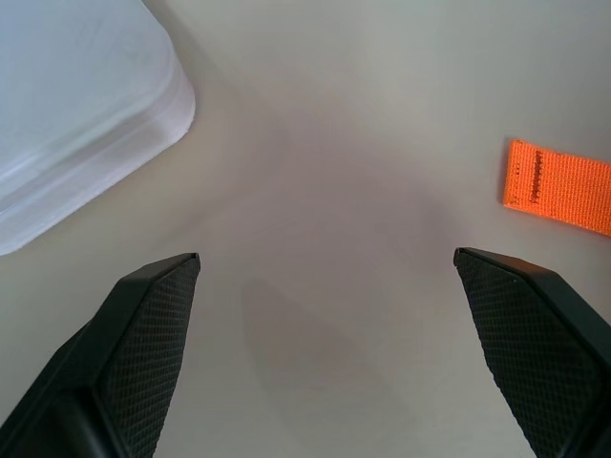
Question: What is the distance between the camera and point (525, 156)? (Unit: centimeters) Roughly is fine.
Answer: Approximately 13cm.

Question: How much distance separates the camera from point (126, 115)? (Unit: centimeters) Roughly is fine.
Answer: Looks like 11cm.

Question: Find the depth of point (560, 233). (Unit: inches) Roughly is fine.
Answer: The depth is 5in.

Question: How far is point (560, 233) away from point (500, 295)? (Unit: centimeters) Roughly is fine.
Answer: approx 7cm

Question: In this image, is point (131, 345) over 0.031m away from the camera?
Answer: Yes

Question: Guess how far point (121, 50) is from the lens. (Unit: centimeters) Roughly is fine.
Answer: The camera is 11cm from point (121, 50).

